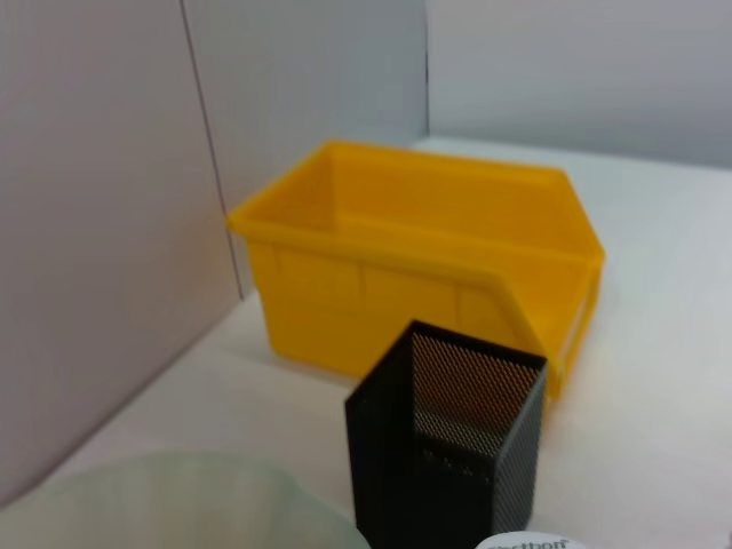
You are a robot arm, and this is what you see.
Between pixel (342, 56) and pixel (370, 199), the object deeper in the scene is pixel (342, 56).
Between pixel (627, 203) and pixel (593, 504), the object deeper in the scene is pixel (627, 203).
Between pixel (23, 110) and pixel (717, 363), the object deeper in the scene is pixel (717, 363).
The estimated depth of pixel (113, 62) from the camera is 420 millimeters.
The estimated distance from pixel (717, 363) to pixel (342, 56) is 412 millimeters.
